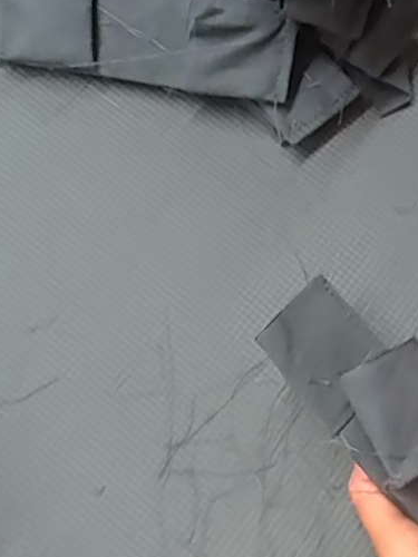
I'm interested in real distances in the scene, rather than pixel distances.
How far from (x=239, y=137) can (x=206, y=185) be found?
1.25 inches

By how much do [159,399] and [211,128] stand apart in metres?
0.141

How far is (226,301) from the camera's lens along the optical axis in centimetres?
31.1

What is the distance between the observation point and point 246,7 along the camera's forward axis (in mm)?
302

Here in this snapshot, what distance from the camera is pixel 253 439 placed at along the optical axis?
0.973 ft

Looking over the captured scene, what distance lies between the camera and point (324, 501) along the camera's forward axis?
0.286 metres

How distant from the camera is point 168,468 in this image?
292 millimetres

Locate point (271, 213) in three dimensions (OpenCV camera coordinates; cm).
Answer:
(3.2, -3.3, 32.2)

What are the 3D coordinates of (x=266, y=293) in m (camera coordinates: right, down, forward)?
(0.029, 0.008, 0.311)

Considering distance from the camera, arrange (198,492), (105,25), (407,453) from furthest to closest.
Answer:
(105,25) → (198,492) → (407,453)

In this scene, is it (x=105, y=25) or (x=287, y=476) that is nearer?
(x=287, y=476)

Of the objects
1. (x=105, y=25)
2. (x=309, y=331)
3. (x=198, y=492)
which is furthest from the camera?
(x=105, y=25)

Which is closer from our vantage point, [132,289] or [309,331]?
[309,331]

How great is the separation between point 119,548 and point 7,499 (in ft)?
0.184

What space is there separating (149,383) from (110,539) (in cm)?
7.2

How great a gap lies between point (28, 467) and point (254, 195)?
0.170m

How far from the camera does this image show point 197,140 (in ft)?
1.081

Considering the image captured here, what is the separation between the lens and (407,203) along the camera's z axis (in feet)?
1.051

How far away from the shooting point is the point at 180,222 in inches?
12.59

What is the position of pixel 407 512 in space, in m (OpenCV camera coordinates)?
(0.080, 0.095, 0.246)

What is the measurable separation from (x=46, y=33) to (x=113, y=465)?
0.212m

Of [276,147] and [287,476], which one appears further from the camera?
[276,147]

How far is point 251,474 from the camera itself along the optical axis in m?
0.292
